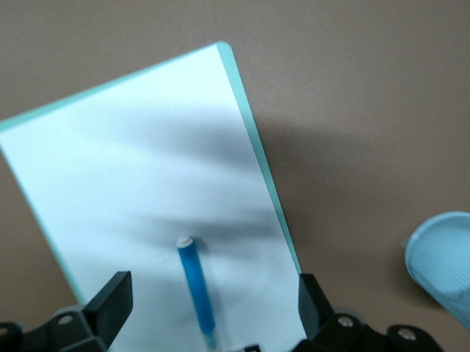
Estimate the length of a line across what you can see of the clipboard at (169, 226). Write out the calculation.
Real size ≈ 22.0 cm
Edges: (61, 266), (274, 189)
Size in pixels = √((274 - 61)² + (266 - 189)²) = 226 px
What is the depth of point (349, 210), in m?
0.258
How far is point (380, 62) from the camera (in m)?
0.231
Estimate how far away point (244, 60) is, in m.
0.233
